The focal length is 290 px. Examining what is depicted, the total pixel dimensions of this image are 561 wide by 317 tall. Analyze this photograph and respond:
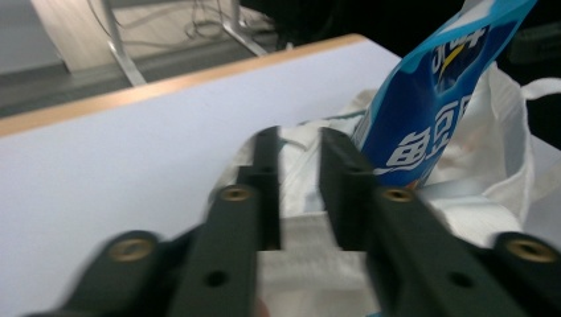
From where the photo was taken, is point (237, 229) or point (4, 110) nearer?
point (237, 229)

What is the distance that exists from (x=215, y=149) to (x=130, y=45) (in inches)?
69.10

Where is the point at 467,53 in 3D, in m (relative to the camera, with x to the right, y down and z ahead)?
(0.087, -0.049, 0.133)

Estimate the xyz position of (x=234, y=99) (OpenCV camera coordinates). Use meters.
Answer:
(-0.069, -0.090, 0.435)

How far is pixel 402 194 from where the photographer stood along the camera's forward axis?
7.7 centimetres

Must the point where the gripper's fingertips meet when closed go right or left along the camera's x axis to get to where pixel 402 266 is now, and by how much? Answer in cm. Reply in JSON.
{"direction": "right", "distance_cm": 2.0}

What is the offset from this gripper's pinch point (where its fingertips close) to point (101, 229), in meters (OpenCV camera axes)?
(-0.174, 0.071, 0.161)

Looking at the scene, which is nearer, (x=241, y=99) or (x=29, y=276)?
(x=29, y=276)

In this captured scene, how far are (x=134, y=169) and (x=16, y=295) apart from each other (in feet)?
0.467

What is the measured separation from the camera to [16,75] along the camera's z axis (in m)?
1.258

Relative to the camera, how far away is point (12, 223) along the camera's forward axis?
0.260 meters

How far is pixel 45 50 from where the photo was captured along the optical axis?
1.301 metres

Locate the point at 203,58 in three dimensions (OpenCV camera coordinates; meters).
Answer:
(-0.477, -0.617, 1.763)

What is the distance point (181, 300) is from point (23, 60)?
67.36 inches

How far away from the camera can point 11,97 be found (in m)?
1.258

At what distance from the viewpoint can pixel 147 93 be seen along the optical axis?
1.398ft

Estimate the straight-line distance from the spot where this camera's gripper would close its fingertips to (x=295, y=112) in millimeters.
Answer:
333

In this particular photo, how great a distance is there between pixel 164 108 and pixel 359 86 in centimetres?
32.7

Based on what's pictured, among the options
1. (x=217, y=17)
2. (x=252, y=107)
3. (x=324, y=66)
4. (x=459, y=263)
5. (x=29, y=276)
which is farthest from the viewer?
(x=217, y=17)

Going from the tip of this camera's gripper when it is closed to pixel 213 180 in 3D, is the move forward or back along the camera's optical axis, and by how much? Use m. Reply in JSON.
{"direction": "forward", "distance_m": 0.220}

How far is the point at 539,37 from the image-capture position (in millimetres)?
286

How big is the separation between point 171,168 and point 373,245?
0.295m

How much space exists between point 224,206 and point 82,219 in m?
0.269

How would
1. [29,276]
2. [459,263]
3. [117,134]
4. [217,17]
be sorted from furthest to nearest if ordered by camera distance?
[217,17], [117,134], [29,276], [459,263]

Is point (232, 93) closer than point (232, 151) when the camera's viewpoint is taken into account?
No

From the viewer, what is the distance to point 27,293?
22.5 cm

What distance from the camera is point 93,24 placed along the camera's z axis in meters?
1.809
